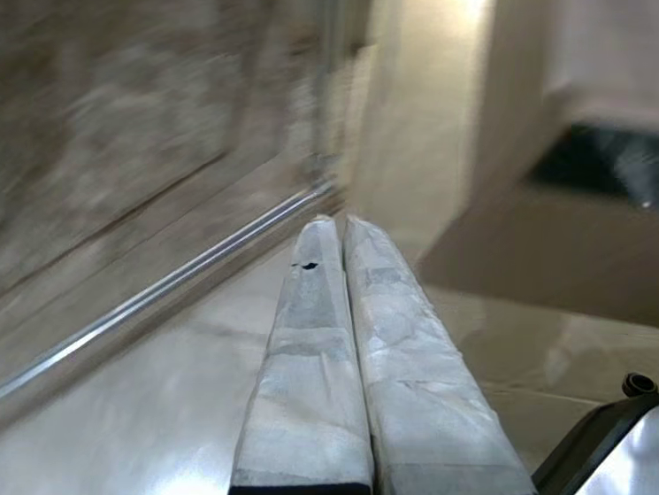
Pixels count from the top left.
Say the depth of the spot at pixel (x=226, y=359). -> 20.8 inches
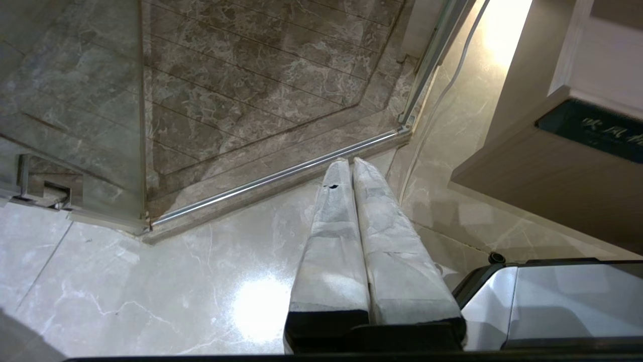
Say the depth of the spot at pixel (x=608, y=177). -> 12.0 inches
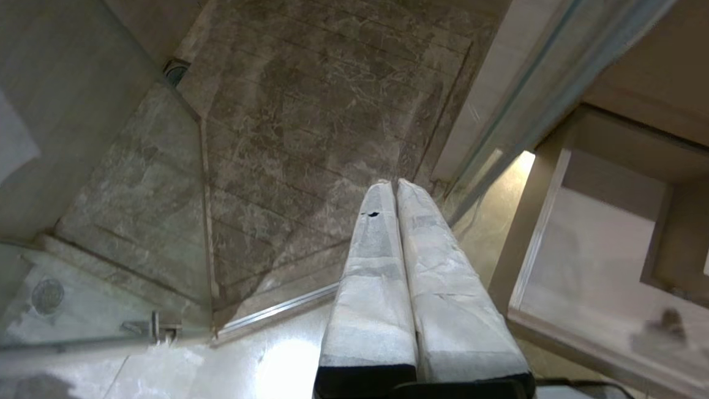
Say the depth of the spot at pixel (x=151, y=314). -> 23.4 inches
